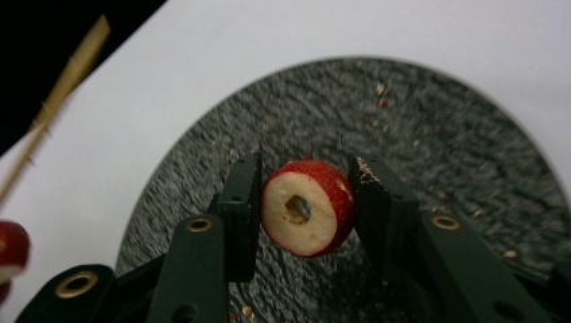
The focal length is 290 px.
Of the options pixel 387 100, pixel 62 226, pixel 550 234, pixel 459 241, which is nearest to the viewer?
pixel 459 241

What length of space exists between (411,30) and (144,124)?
0.802 ft

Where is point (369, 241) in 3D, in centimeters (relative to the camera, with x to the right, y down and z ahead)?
(2.4, 2.3, 8.3)

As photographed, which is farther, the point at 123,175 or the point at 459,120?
the point at 123,175

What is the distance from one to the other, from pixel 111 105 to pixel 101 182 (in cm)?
11.8

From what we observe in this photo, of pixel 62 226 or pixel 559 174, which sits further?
pixel 62 226

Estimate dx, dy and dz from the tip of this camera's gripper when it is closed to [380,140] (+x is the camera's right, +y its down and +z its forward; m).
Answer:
(0.041, -0.017, 0.039)

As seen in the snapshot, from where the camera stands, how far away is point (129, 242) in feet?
0.563

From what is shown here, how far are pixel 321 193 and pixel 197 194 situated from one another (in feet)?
0.389

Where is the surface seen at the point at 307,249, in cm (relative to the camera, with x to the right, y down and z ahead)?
(0.7, 2.7, 9.0)

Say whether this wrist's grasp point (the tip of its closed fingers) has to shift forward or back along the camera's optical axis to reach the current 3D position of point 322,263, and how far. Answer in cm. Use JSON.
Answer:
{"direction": "forward", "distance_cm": 2.2}

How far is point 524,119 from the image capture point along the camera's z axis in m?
0.141

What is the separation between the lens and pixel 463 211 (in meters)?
0.115

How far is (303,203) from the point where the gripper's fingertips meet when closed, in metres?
0.020

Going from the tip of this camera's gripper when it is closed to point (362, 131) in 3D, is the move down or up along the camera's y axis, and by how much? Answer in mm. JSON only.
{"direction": "up", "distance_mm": 23}

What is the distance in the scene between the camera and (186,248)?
6.1 centimetres

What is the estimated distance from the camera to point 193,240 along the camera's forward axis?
64mm

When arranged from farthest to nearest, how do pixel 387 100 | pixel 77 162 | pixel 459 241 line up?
1. pixel 77 162
2. pixel 387 100
3. pixel 459 241

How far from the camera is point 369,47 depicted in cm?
21.3

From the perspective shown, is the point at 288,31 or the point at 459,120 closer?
the point at 459,120

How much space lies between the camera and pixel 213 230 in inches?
2.65

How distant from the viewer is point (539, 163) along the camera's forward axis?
4.22 inches

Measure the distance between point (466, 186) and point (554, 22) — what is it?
12.5cm

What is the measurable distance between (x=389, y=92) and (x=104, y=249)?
0.219 meters

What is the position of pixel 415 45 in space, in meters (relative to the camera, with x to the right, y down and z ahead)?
(0.088, -0.078, 0.196)

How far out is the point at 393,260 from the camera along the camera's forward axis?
7.5 centimetres

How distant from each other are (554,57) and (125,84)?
38.7 centimetres
